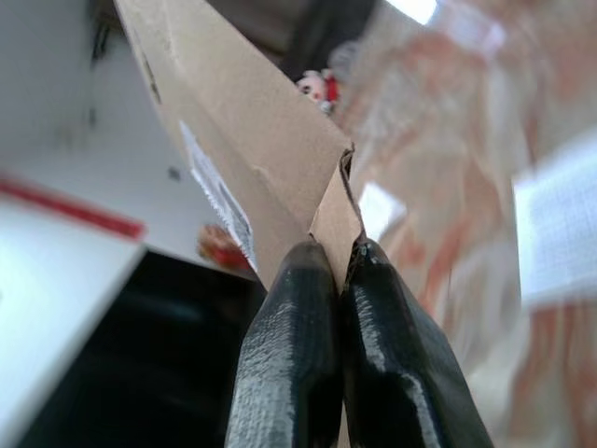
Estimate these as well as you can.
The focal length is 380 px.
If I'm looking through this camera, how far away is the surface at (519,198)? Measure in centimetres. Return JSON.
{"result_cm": 19.8}
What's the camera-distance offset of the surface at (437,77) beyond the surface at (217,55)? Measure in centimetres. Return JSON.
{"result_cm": 23.3}
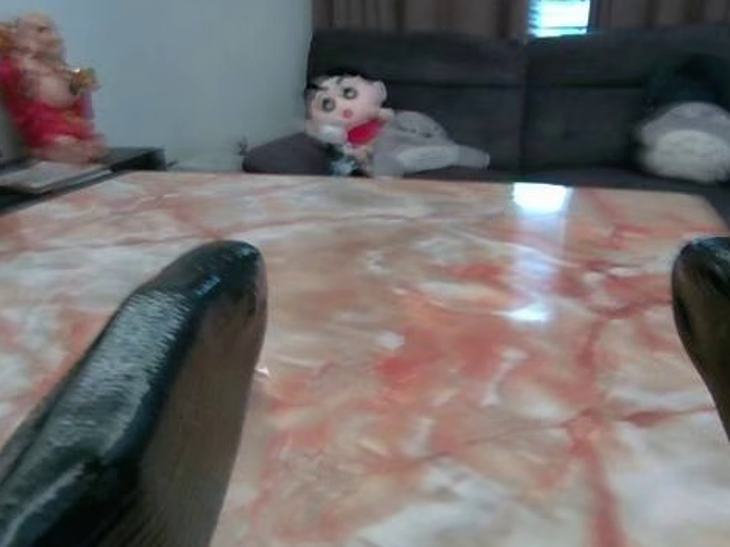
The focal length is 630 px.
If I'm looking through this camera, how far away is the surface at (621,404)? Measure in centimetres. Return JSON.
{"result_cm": 36.3}
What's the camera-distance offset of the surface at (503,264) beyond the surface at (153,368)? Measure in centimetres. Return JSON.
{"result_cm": 52.0}
